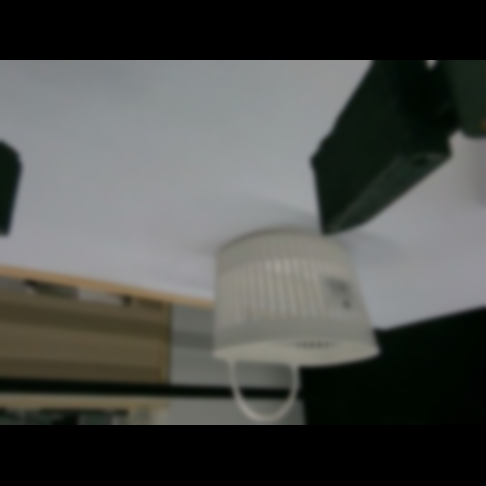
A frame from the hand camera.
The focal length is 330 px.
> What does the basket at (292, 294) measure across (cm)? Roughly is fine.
15 centimeters.
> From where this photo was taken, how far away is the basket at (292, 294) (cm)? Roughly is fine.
27 centimeters.
